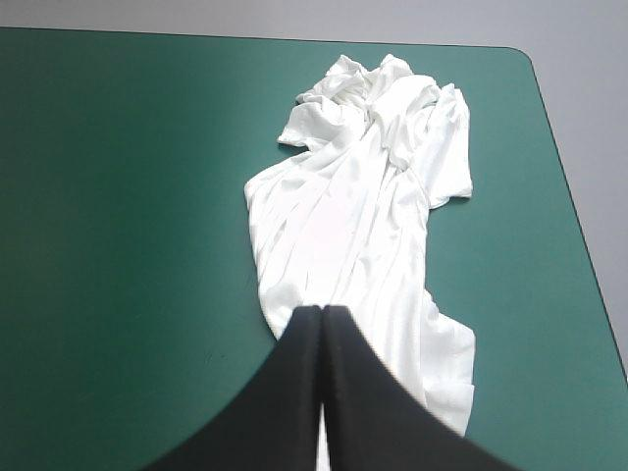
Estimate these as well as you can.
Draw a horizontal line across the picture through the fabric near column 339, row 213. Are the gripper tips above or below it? below
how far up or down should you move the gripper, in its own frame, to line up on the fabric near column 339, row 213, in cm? down by 11.9 centimeters
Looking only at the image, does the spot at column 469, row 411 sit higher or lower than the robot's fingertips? lower
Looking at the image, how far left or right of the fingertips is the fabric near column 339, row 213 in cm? right by 2.6 centimeters
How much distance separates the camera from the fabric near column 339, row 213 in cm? approx. 54.1 centimeters
